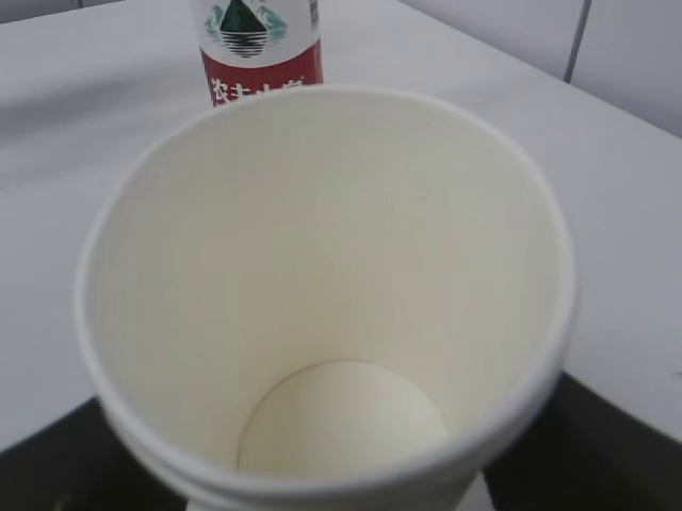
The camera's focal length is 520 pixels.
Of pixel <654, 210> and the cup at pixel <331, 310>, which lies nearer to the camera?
It looks like the cup at pixel <331, 310> is nearer.
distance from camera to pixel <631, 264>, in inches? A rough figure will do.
Looks like 10 in.
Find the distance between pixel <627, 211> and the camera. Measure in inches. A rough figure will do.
Roughly 12 in from the viewpoint.
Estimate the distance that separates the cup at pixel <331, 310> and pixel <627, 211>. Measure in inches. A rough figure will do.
That's roughly 9 in.
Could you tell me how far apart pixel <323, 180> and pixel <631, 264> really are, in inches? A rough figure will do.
approx 8 in
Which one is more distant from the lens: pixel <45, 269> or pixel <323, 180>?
Pixel <45, 269>, by depth.
